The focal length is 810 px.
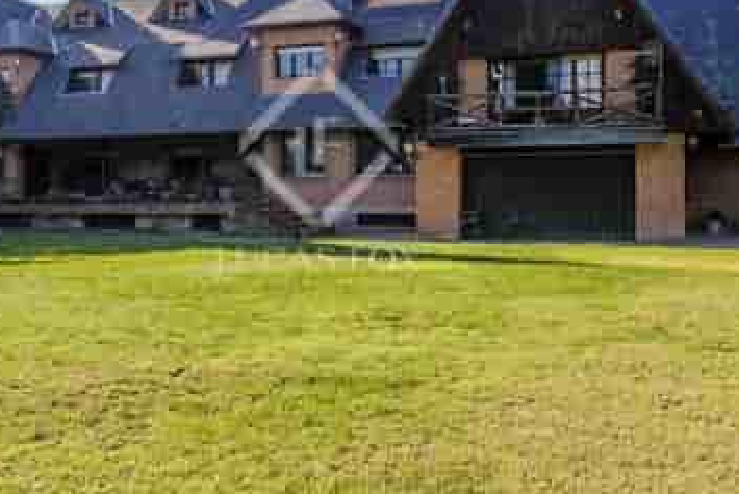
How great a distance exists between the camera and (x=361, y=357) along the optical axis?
20.6ft

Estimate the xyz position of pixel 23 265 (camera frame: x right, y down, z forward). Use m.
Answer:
(-5.39, 0.28, 12.31)

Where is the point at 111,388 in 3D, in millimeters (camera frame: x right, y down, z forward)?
(-1714, 926, 5339)

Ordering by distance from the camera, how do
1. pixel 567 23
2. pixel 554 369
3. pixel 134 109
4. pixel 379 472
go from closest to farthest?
pixel 379 472 < pixel 554 369 < pixel 567 23 < pixel 134 109

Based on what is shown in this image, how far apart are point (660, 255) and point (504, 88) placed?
7289 mm

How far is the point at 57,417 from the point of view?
4.79 m

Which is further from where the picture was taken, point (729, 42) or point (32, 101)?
point (32, 101)

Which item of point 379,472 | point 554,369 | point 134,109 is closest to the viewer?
point 379,472

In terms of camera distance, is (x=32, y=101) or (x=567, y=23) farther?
(x=32, y=101)

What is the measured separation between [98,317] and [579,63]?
15719 millimetres

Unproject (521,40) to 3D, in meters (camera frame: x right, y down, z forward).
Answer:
(3.77, -5.18, 20.06)

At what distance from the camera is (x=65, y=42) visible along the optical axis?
28.3 m

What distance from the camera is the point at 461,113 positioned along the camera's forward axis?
20578 millimetres

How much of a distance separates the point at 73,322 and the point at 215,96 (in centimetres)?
1840

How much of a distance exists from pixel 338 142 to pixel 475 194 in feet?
14.8

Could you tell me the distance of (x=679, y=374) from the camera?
5.94 meters

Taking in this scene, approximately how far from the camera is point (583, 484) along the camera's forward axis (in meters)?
4.02

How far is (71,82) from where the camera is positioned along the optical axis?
27114 millimetres

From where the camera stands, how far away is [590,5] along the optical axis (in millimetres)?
19487

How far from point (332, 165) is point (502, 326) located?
1643 centimetres

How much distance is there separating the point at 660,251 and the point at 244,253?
26.5 feet

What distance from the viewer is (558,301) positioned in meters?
8.94

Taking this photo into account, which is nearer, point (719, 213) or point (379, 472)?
point (379, 472)
